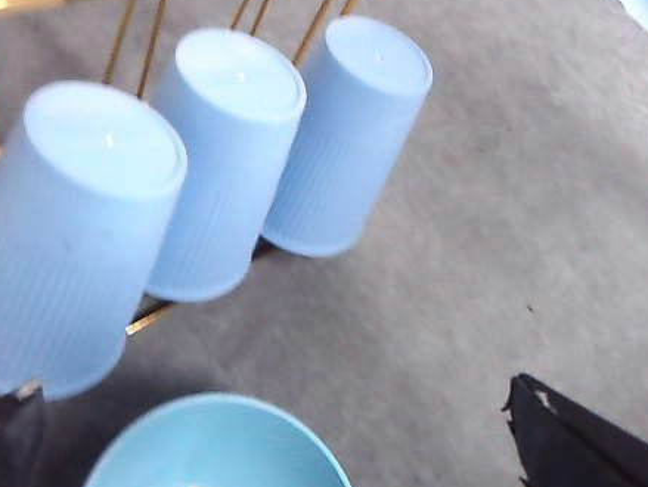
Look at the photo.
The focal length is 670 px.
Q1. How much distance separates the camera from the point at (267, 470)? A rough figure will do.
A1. 311 millimeters

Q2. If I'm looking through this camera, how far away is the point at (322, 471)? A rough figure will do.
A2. 303 millimeters

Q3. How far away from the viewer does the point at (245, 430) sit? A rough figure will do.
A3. 304 millimeters

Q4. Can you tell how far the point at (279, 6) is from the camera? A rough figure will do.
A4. 567 millimeters

